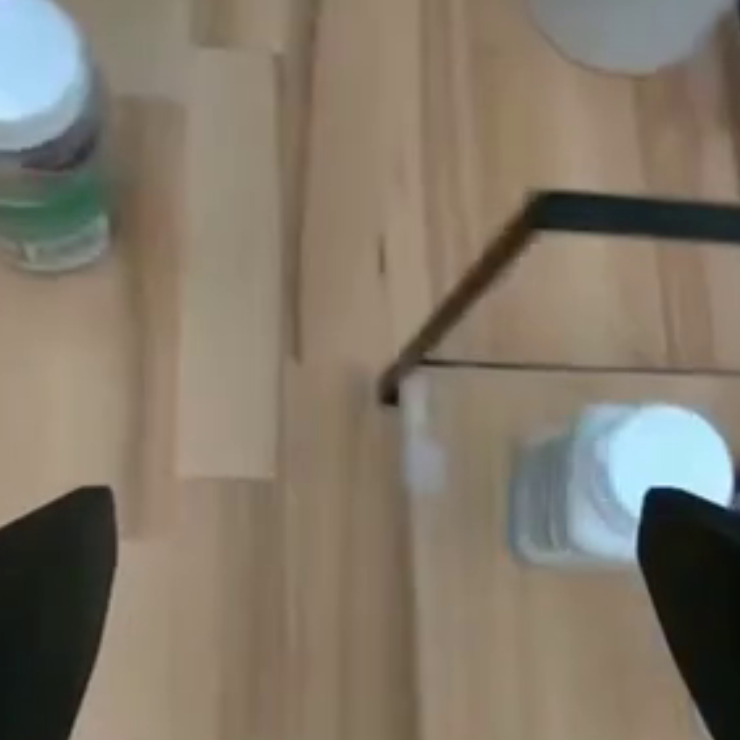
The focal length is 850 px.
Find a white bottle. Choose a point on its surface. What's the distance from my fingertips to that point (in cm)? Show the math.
Where the fingertips would meet: pixel (391, 515), depth ≈ 10.9 cm
White bottle: pixel (633, 447), depth ≈ 24.4 cm
Ahead = object depth − fingertip depth = 24.4 − 10.9 = 13.5 cm
Right of the fingertips ≈ 8.3 cm
Down from the fingertips ≈ 0.4 cm
Total distance = √(ahead² + right² + down²) = √(13.5² + 8.3² + 0.4²) = 15.9 cm
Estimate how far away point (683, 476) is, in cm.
24.4
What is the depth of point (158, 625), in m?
0.335
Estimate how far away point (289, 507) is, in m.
0.354
